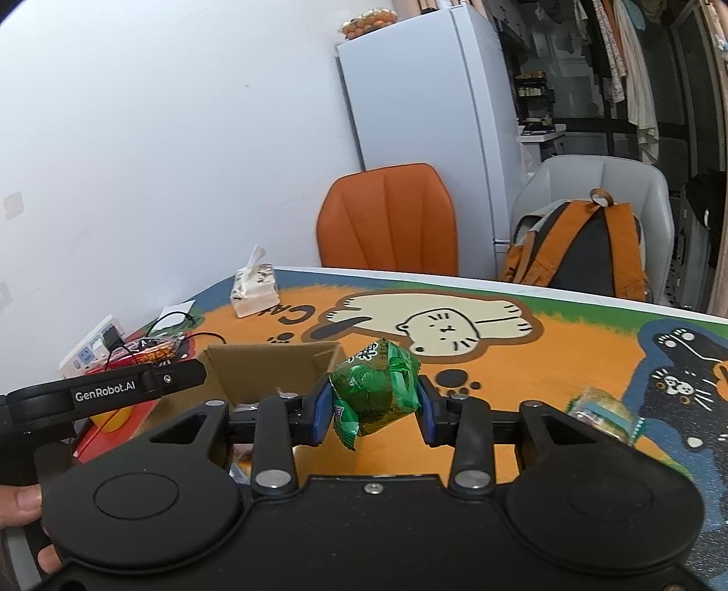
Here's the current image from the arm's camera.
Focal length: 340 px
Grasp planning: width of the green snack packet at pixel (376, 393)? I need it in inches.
Roughly 1.5 inches.

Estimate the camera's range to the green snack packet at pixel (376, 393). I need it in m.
Roughly 0.121 meters.

